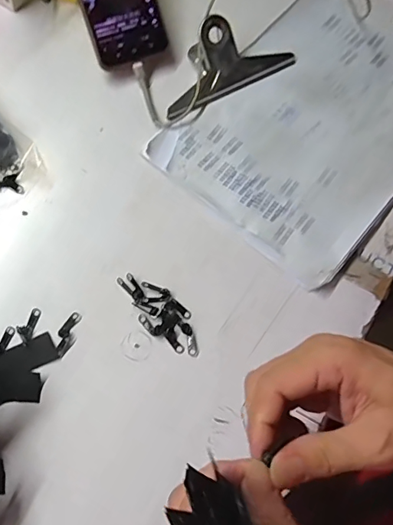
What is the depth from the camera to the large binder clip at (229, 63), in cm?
46.5
